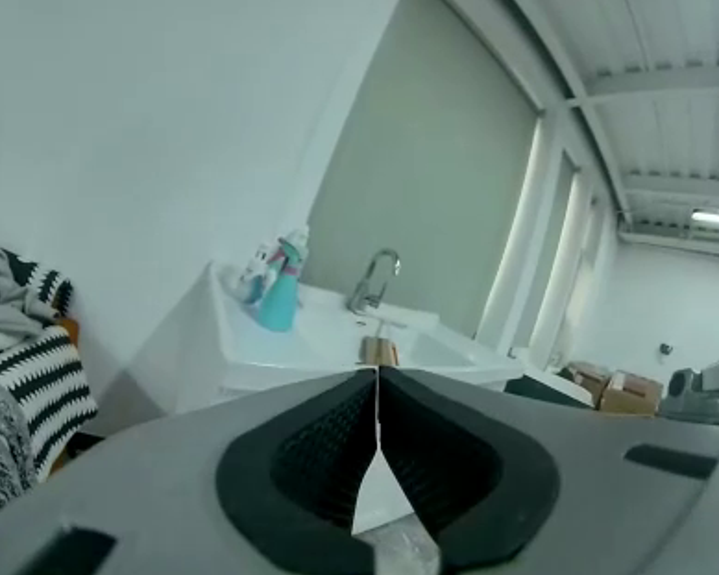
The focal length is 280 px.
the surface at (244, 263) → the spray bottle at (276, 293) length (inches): 11.5
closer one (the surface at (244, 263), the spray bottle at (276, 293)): spray bottle at (276, 293)
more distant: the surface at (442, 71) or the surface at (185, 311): surface at (442, 71)
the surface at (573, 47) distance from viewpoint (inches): 49.8
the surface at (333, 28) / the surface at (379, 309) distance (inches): 42.9
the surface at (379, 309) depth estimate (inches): 44.3
